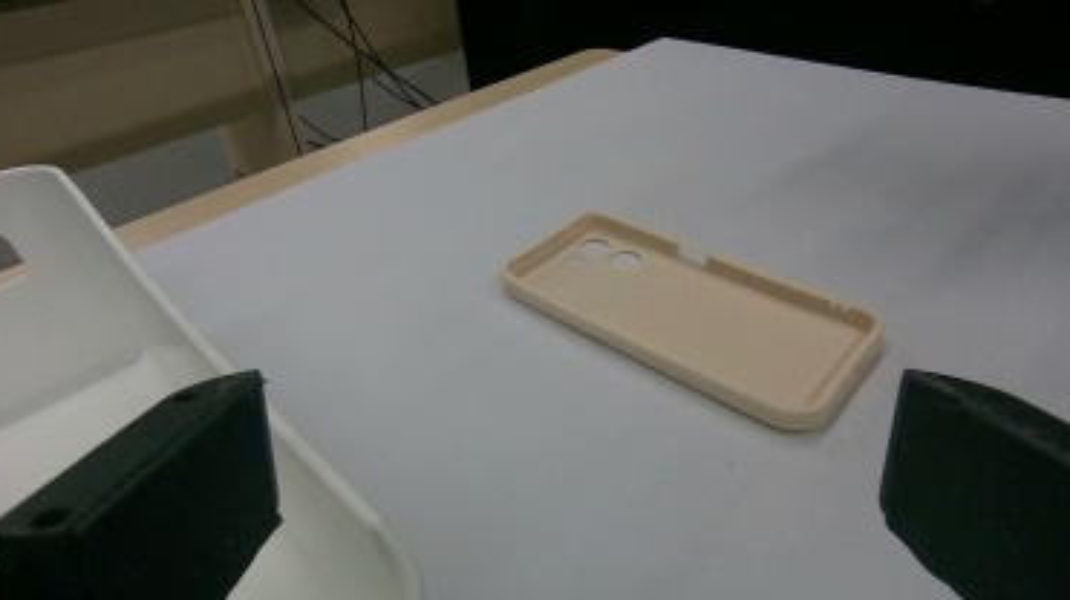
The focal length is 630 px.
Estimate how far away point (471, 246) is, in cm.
36.6
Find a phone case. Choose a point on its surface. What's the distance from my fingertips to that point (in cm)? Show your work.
Where the fingertips would meet: at (580, 388), depth: about 11.4 cm
Phone case: at (768, 344), depth: about 28.2 cm
Ahead = object depth - fingertip depth = 28.2 - 11.4 = 16.8 cm
Right of the fingertips: about 9.9 cm
Down from the fingertips: about -0.8 cm
Straight-line distance = sqrt(ahead^2 + right^2 + down^2) = sqrt(16.8^2 + 9.9^2 + (-0.8)^2) = 19.5 cm
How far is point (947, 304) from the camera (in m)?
0.297
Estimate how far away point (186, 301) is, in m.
0.342
